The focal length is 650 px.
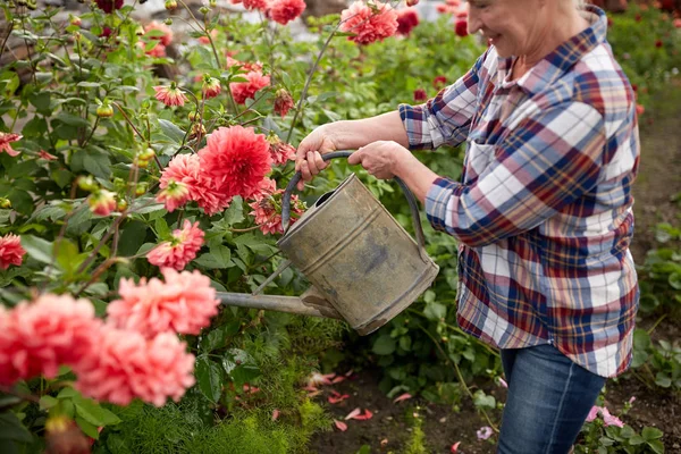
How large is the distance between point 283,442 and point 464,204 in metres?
0.98

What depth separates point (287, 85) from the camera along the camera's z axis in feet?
6.65

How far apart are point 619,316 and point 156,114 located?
5.26ft

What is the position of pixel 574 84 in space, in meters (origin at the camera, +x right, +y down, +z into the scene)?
(0.42, -0.25, 1.17)

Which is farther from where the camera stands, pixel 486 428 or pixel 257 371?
pixel 486 428

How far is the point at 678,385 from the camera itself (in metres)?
2.48

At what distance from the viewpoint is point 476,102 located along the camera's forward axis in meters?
1.58

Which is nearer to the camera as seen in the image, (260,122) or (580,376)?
(580,376)

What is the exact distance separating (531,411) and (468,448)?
1.02m

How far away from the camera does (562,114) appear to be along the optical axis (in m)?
1.14

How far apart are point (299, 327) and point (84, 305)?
4.72 ft

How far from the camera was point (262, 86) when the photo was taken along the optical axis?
1.95 metres

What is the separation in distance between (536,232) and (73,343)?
881 mm

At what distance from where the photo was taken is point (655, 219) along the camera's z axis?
12.9ft

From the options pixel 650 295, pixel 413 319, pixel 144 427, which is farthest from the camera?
pixel 650 295

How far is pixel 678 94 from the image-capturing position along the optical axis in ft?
21.9

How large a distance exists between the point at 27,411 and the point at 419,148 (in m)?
1.12

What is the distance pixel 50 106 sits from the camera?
206 cm

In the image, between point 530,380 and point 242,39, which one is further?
point 242,39

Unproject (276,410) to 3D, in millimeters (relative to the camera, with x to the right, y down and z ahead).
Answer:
(-200, 571, 2039)

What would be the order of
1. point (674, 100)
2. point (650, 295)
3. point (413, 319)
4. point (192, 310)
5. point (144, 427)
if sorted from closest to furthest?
point (192, 310), point (144, 427), point (413, 319), point (650, 295), point (674, 100)

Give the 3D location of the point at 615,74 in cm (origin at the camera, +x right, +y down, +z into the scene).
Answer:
(50, -28, 119)

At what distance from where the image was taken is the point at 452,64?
3.64 metres
